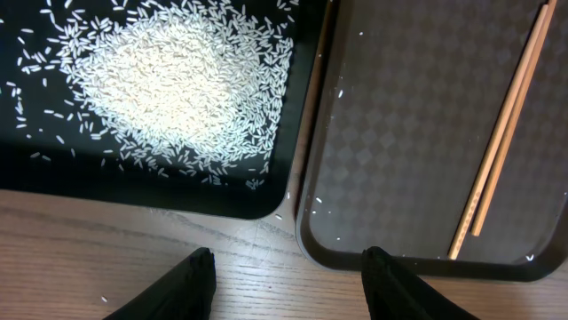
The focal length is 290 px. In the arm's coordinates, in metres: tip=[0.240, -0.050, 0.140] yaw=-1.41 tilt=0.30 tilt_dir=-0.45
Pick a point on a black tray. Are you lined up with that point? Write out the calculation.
Black tray: at (72, 177)
Where the gripper would land: (254, 163)
Error right in the picture ≈ -0.134 m
Error up in the picture ≈ -0.005 m
Picture right, in the arm's axes = (cos(yaw), sin(yaw)) = (cos(-1.41), sin(-1.41)) = (0.160, -0.987)
Picture up, in the arm's axes = (-sin(yaw), cos(yaw)) = (0.987, 0.160)
Move = error right × picture right + error up × picture up = -0.134 × (0.160, -0.987) + (-0.005) × (0.987, 0.160) = (-0.026, 0.131) m
Target = tip + move = (0.240, -0.050) + (-0.026, 0.131) = (0.214, 0.081) m
Length of the move = √((-0.026)² + 0.131²) = 0.134 m
Lined up (within 0.02 m)? 0.134 ≥ 0.02, so no
